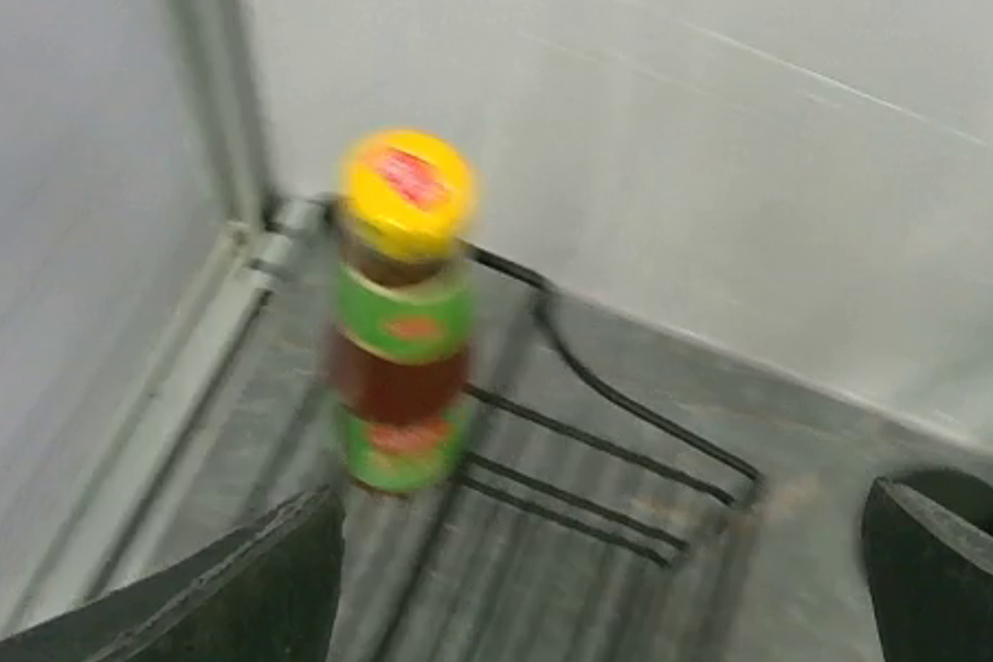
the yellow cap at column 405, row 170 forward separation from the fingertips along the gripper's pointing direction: 11.5 centimeters
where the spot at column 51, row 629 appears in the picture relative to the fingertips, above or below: Below
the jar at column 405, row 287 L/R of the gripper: Left
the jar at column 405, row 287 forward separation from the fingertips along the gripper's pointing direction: 10.6 centimeters
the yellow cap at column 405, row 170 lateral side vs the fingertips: Left
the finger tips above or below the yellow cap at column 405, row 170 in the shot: Below
